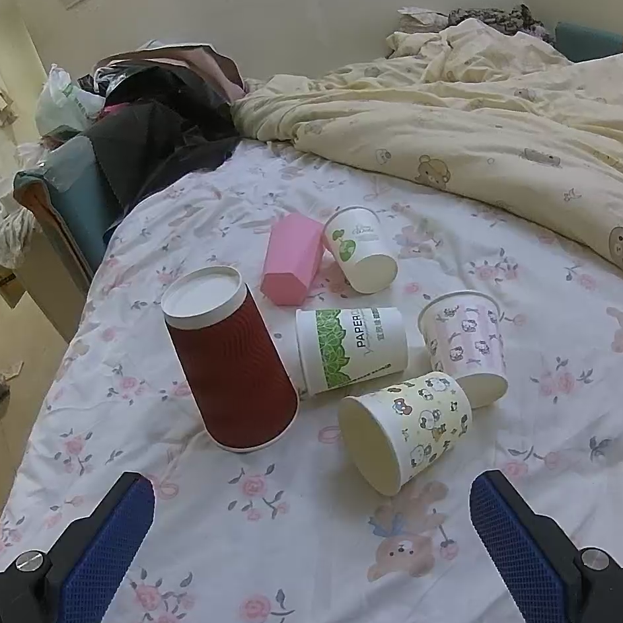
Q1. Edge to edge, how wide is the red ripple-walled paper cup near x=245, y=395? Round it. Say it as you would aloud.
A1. Three inches.

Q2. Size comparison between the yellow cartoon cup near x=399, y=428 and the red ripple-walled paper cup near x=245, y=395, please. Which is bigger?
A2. The red ripple-walled paper cup.

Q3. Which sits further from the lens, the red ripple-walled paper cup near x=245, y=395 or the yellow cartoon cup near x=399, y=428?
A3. The red ripple-walled paper cup.

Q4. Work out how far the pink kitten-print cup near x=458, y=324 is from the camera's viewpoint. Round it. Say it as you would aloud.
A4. Eleven inches.

